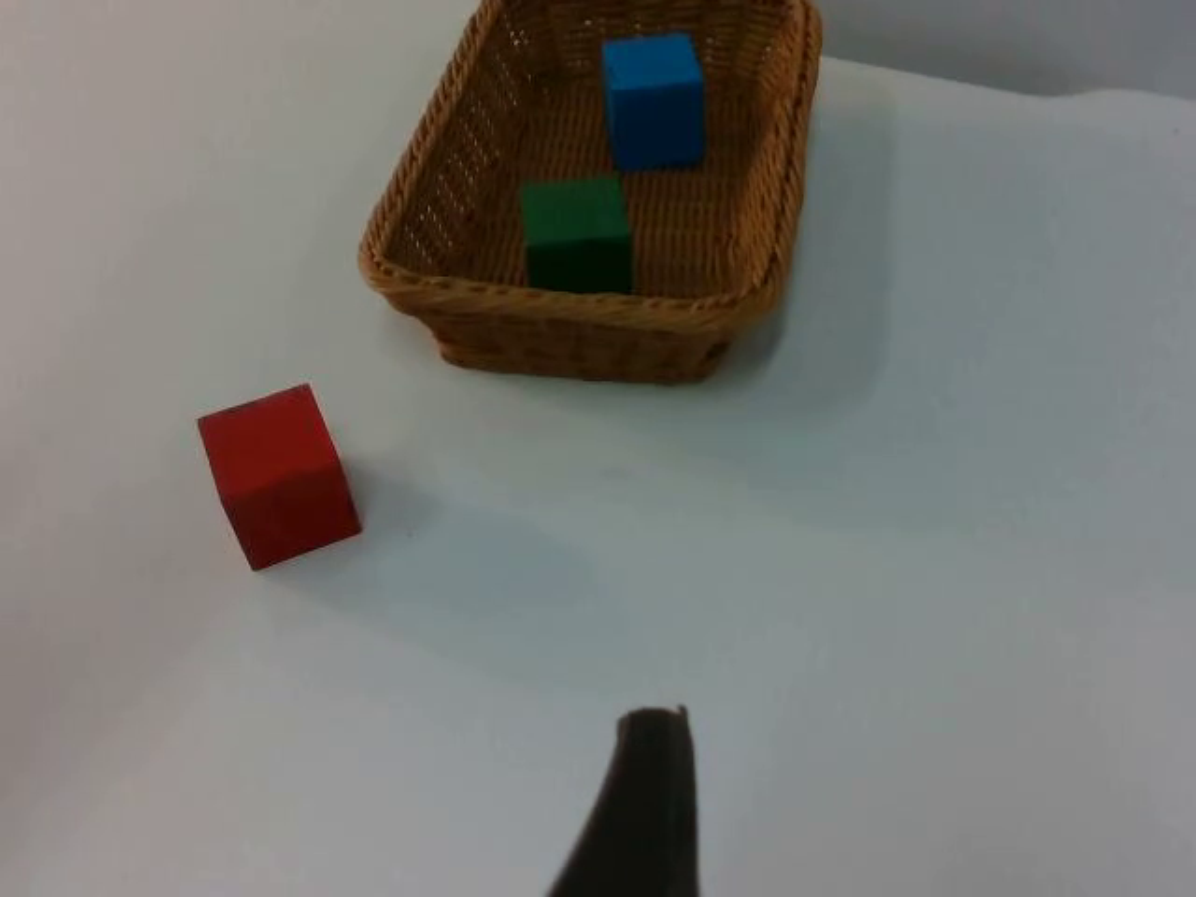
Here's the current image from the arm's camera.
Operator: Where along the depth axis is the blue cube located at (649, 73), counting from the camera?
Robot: The blue cube located at (649, 73) sits about 24.0 inches away.
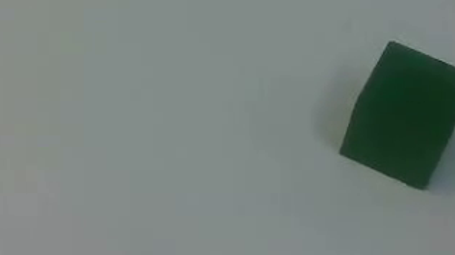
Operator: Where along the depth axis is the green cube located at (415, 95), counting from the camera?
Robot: The green cube located at (415, 95) sits about 17.7 inches away.
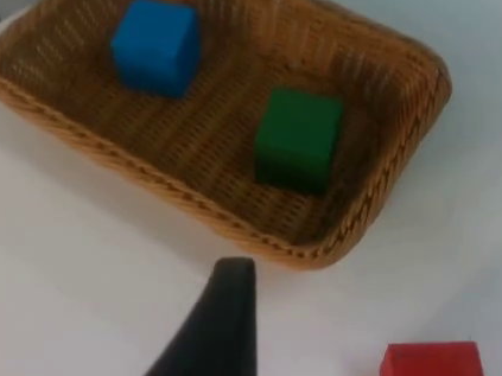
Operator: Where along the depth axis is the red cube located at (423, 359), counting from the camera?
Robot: The red cube located at (423, 359) sits about 16.1 inches away.
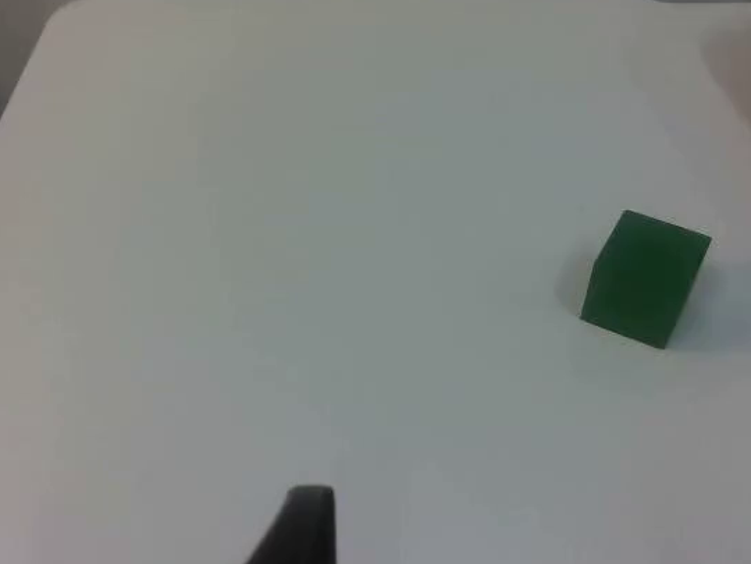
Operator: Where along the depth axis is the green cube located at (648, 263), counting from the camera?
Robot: The green cube located at (648, 263) sits about 18.2 inches away.
